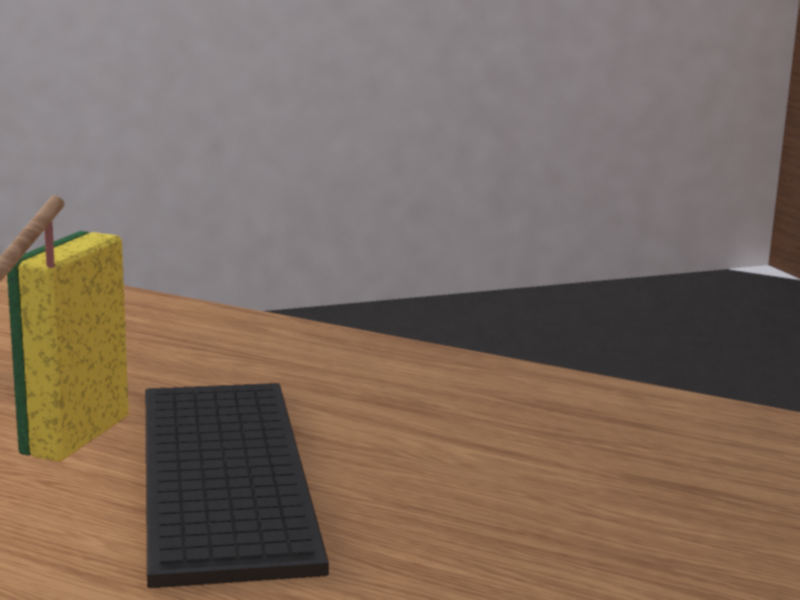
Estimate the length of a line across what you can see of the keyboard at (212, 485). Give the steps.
True span ≈ 12.9 cm
Edge pixels: (146, 488), (306, 481)
Apparent span = sqrt((306 - 146)^2 + (488 - 481)^2) = 160 px
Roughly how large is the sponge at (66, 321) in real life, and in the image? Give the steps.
True span ≈ 10.4 cm
Edge pixels: (63, 237), (72, 453)
Apparent span = sqrt((72 - 63)^2 + (453 - 237)^2) = 216 px
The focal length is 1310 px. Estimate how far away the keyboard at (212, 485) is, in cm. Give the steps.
Distance from the camera = focal length * true span / apparent span = 1310 * 12.9 / 160 = 105.6 cm
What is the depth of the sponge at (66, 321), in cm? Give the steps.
Distance from the camera = focal length * true span / apparent span = 1310 * 10.4 / 216 = 63.1 cm
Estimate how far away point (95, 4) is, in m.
3.876
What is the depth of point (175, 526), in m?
0.987
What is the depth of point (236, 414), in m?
1.199
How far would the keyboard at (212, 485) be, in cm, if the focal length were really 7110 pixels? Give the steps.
Distance from the camera = focal length * true span / apparent span = 7110 * 12.9 / 160 = 573.2 cm
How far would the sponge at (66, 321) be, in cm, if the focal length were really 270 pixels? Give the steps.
Distance from the camera = focal length * true span / apparent span = 270 * 10.4 / 216 = 13.0 cm
